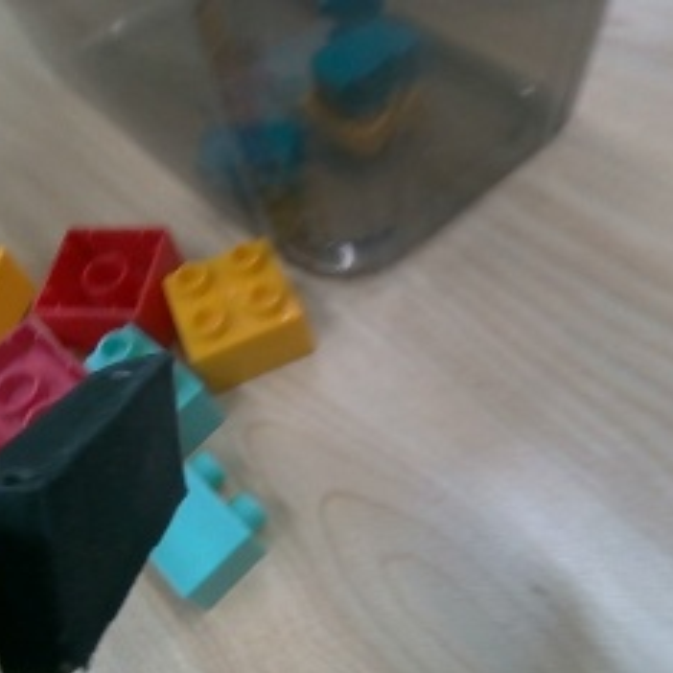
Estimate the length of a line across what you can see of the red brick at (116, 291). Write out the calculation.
Physical size ≈ 3.3 cm
Opposite edges: (41, 291), (162, 291)
Apparent size = 162 - 41 = 121 px
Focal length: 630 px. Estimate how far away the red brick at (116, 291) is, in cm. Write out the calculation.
Depth = focal length × physical size / apparent size = 630 × 3.3 / 121 = 17.2 cm
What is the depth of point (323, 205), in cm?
16.1
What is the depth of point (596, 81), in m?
0.237
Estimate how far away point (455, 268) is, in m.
0.193
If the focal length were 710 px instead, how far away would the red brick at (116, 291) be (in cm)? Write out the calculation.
Depth = focal length × physical size / apparent size = 710 × 3.3 / 121 = 19.4 cm
